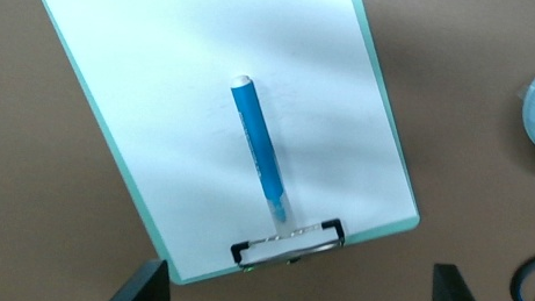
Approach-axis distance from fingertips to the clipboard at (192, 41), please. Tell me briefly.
Close to 18.0 centimetres.
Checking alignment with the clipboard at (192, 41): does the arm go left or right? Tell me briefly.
Left, no doubt.
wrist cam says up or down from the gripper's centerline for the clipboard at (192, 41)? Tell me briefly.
Up, as the camera sees it.
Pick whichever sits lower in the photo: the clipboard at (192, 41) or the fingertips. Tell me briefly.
The fingertips are lower in the photo.
